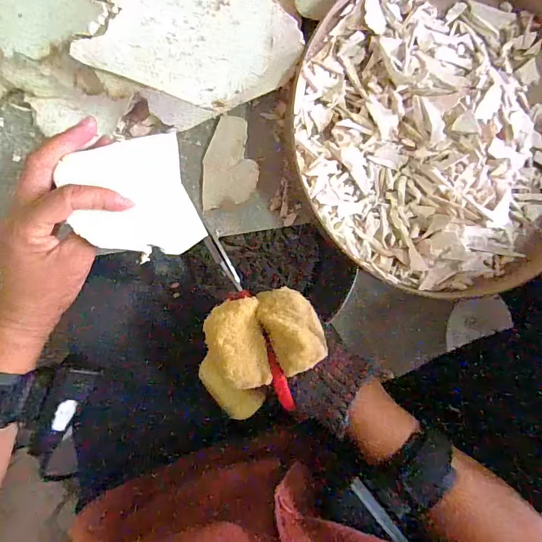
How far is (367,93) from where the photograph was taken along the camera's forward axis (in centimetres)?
34.9

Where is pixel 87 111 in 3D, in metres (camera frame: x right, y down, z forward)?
(-0.159, -0.140, 0.335)

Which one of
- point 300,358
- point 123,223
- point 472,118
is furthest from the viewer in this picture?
point 472,118

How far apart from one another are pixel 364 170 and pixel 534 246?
186 mm

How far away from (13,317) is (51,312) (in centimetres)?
2.3

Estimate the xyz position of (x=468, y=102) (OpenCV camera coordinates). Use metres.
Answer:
(0.181, -0.156, 0.350)

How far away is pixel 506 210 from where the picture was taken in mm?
369

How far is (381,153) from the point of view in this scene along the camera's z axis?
0.36 m

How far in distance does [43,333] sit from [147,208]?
11.5 cm

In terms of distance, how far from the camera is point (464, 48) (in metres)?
0.36

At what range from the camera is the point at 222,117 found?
35.9 centimetres

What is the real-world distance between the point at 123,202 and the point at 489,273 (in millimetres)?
341

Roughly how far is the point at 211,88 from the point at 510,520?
0.35 m

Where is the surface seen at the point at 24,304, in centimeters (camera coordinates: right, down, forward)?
(-17.0, 2.1, 28.1)

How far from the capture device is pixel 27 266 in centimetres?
27.5

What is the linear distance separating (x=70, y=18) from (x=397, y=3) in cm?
28.4

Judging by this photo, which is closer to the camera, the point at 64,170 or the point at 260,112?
the point at 64,170

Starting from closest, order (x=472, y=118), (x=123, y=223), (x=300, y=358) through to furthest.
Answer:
(x=300, y=358) → (x=123, y=223) → (x=472, y=118)

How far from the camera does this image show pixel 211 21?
275mm

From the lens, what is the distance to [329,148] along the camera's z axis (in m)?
0.36

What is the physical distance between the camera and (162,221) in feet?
1.02

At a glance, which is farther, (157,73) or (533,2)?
(533,2)
